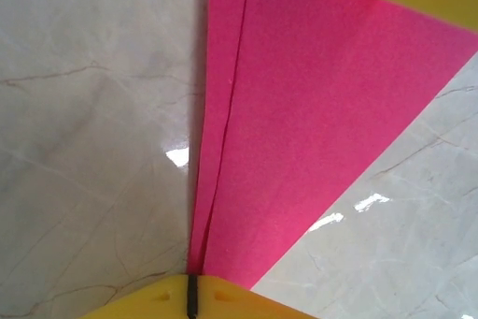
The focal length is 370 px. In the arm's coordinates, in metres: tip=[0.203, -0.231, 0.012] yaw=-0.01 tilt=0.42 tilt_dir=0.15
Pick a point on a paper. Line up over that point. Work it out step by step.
Paper: pixel (306, 119)
Going straight down, the gripper lands at: (189, 292)
Gap right in the picture ≈ 0.029 m
Gap up in the picture ≈ 0.043 m
Picture right, in the arm's axes = (cos(yaw), sin(yaw)) = (cos(-0.01), sin(-0.01)) = (1.000, -0.010)
Picture up, in the arm's axes = (-sin(yaw), cos(yaw)) = (0.010, 1.000)
Move = gap right * picture right + gap up * picture up = 0.029 * (1.000, -0.010) + 0.043 * (0.010, 1.000) = (0.029, 0.043) m
New position = tip + move = (0.203, -0.231) + (0.029, 0.043) = (0.232, -0.188) m
Length of the move = sqrt(0.029^2 + 0.043^2) = 0.052 m
Lined up before moving (within 0.02 m)? 0.052 >= 0.02, so no
